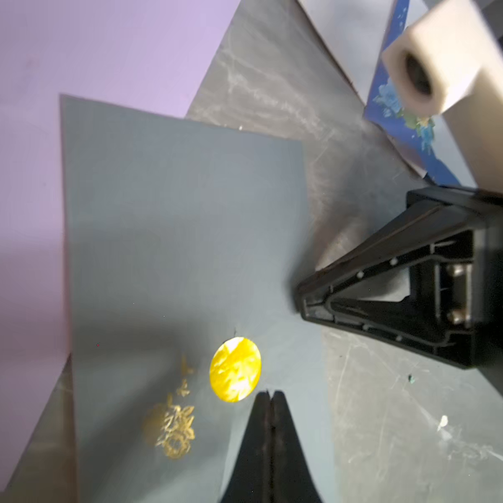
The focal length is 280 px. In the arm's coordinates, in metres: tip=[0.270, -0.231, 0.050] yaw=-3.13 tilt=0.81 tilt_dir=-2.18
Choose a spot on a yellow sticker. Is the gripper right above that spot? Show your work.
Yellow sticker: pixel (234, 374)
Where the gripper would land: (234, 382)
Gap right in the picture ≈ 0.000 m
Gap up in the picture ≈ 0.003 m
Picture right, in the arm's axes = (cos(yaw), sin(yaw)) = (cos(-3.13), sin(-3.13)) = (-1.000, -0.012)
Picture up, in the arm's axes = (-sin(yaw), cos(yaw)) = (0.012, -1.000)
Move = gap right × picture right + gap up × picture up = 0.000 × (-1.000, -0.012) + 0.003 × (0.012, -1.000) = (0.000, -0.003) m
Target = tip + move = (0.270, -0.231) + (0.000, -0.003) = (0.270, -0.234) m
Length of the move = √(0.000² + (-0.003)²) = 0.003 m
Lined up (within 0.02 m)? 0.003 < 0.02, so yes
